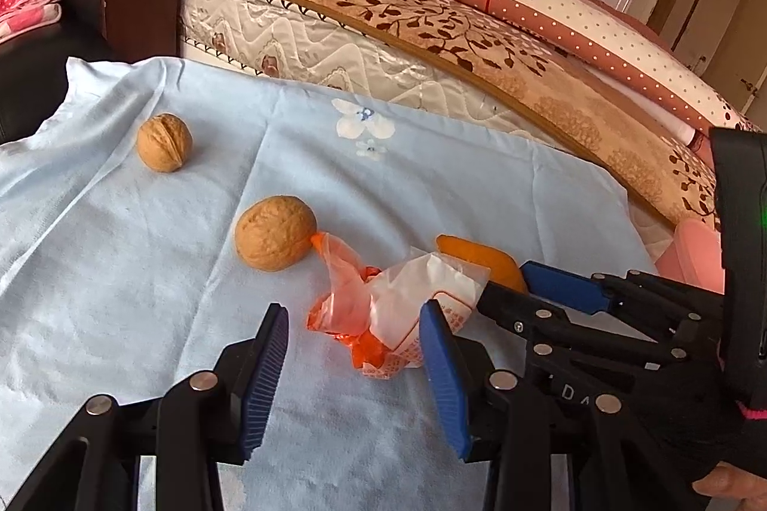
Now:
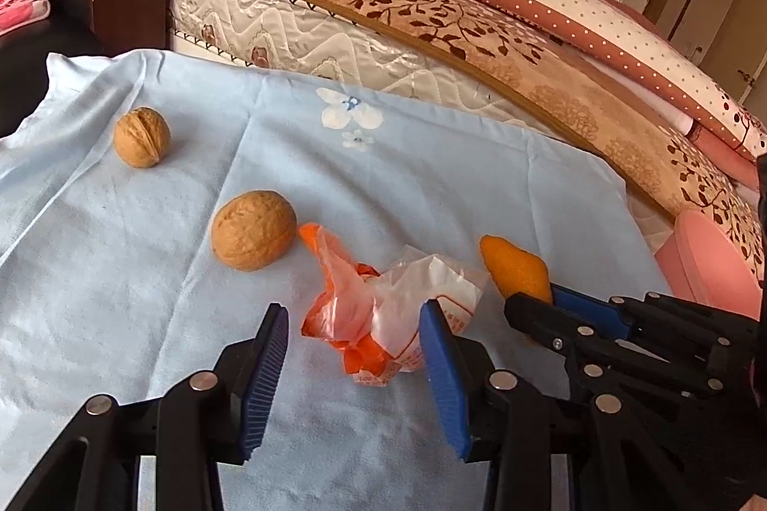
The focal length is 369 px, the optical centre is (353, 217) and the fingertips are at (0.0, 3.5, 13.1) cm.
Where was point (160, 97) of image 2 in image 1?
[180, 104]
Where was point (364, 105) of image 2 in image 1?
[377, 116]
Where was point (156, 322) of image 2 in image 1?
[180, 319]
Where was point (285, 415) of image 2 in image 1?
[305, 406]
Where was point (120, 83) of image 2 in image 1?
[141, 89]
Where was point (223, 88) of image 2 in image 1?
[242, 96]
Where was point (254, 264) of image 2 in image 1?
[277, 264]
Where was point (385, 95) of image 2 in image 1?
[395, 106]
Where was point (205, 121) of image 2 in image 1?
[224, 128]
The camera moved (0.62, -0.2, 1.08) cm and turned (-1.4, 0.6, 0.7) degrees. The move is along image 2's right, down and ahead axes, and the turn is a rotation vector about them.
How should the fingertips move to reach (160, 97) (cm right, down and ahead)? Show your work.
Match in image 1: (180, 104)
Lens distortion: too large to triangulate
Depth by eye: about 21.6 cm
Right of the camera: about -13.1 cm
Down from the camera: about -8.1 cm
From the fingertips = (right, down, depth) - fingertips = (-13.1, -8.1, 21.6) - (0.0, 3.5, 13.1) = (-13.1, -11.6, 8.5) cm
Is that point where the fingertips would close? no
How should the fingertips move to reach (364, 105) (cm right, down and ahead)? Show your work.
Match in image 1: (377, 116)
Lens distortion: small
Without the rotation = (377, 116) rotated by (1.4, -0.6, -0.7) degrees = (372, 106)
Disparity in x = 372 - 364 = 8 px, too small to triangulate
Depth by eye: about 24.6 cm
Right of the camera: about 0.8 cm
Down from the camera: about -7.7 cm
From the fingertips = (right, down, depth) - fingertips = (0.8, -7.7, 24.6) - (0.0, 3.5, 13.1) = (0.8, -11.2, 11.5) cm
Is that point where the fingertips would close? no
